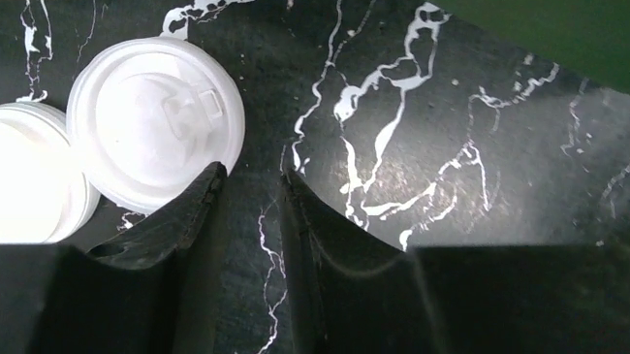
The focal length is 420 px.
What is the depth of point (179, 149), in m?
0.222
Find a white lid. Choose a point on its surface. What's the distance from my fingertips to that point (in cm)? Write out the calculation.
Where the fingertips would meet: at (250, 175), depth ~ 14.9 cm
White lid: at (154, 106), depth ~ 21.9 cm
Forward = object depth - fingertip depth = 21.9 - 14.9 = 7.0 cm
Right of the fingertips ~ -5.1 cm
Down from the fingertips ~ -2.8 cm
Straight-line distance = sqrt(forward**2 + right**2 + down**2) = sqrt(7.0**2 + (-5.1)**2 + (-2.8)**2) = 9.1 cm
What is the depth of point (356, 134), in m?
0.236
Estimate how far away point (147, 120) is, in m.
0.221
